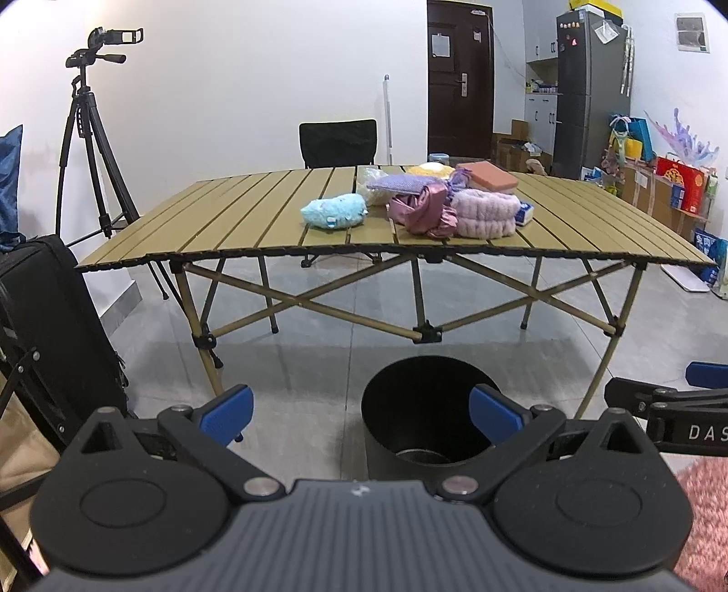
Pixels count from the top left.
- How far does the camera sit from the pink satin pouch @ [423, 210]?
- 378mm.
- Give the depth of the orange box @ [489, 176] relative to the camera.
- 458mm.
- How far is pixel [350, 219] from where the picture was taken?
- 434mm.
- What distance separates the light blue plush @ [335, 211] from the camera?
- 429mm.
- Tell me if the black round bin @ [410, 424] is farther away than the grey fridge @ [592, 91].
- No.
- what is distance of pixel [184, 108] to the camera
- 1706mm.
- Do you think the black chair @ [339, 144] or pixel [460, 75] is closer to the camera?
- The black chair @ [339, 144].
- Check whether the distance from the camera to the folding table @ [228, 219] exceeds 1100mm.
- No.
